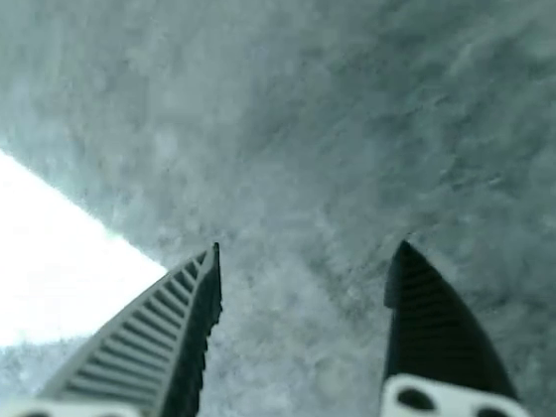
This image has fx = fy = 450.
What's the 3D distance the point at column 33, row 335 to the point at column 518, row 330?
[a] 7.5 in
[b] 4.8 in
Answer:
[a]
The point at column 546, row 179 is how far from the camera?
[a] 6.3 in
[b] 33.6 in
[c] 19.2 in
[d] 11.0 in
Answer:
[a]
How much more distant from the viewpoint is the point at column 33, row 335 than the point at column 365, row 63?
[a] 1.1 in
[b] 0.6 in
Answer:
[a]
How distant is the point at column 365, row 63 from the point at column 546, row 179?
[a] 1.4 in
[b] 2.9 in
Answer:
[b]
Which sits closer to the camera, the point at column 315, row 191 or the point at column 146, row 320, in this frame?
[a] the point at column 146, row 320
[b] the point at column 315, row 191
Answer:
[a]
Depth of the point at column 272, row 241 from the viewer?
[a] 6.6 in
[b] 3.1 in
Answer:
[a]
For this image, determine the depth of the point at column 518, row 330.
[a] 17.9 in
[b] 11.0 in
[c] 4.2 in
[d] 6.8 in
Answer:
[d]
